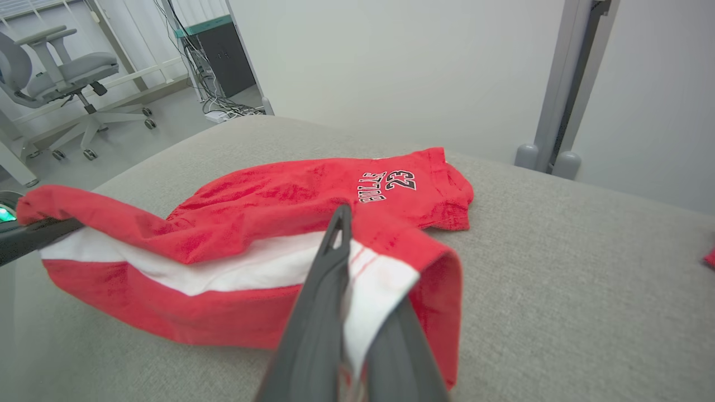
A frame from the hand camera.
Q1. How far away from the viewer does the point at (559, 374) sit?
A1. 5.8 in.

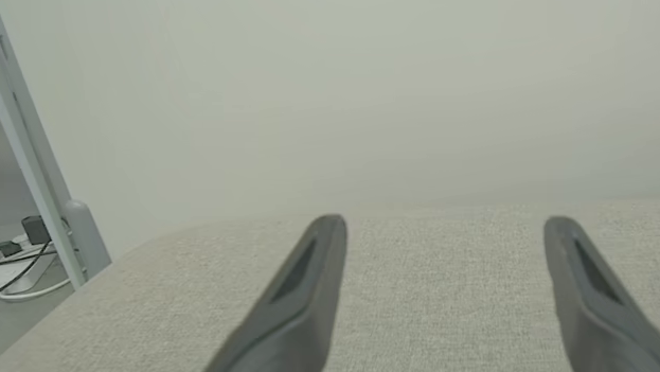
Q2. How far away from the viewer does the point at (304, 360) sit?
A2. 3.3 in.

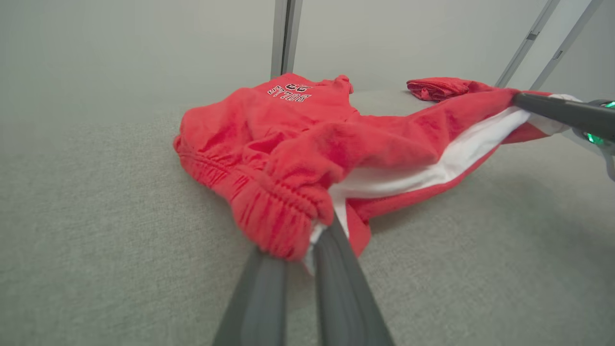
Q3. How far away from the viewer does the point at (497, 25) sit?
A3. 34.0 in.

